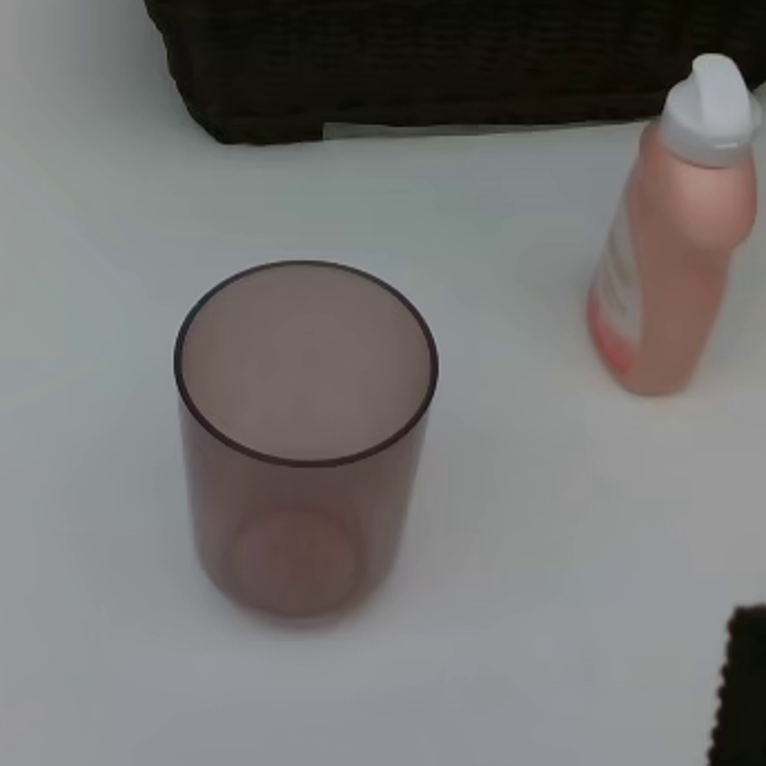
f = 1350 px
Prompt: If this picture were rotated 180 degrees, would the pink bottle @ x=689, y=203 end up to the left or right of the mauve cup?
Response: left

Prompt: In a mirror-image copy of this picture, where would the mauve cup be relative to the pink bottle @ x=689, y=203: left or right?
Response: right

